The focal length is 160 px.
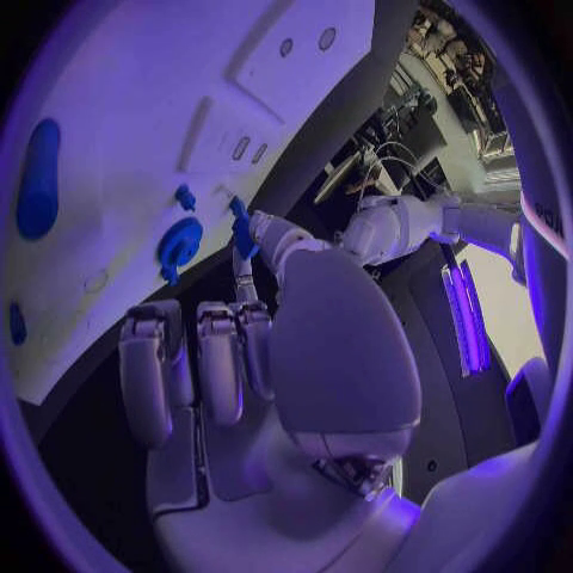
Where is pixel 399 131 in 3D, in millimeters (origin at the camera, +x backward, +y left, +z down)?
(-833, -919, -970)

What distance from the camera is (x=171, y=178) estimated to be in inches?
4.01

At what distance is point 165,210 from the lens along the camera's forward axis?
12.1cm

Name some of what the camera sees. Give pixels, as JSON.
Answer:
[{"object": "small blue peg", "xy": [244, 228]}]

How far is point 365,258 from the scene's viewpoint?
0.737 ft

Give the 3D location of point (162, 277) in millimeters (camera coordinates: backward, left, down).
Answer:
(-182, 160, -9)

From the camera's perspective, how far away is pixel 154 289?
19.6 cm

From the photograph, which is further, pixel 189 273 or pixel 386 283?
pixel 386 283

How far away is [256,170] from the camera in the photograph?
194mm

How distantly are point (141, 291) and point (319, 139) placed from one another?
0.383 meters

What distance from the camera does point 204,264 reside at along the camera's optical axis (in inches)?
13.41

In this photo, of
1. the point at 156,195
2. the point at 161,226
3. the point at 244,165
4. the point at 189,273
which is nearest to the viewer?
the point at 156,195

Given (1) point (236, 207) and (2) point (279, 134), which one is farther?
(1) point (236, 207)

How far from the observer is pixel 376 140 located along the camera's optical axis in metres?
0.527

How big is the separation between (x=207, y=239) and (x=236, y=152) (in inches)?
5.52

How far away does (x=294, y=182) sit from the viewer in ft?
1.305

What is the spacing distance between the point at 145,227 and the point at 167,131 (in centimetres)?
7.4

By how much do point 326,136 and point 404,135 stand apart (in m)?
1.213
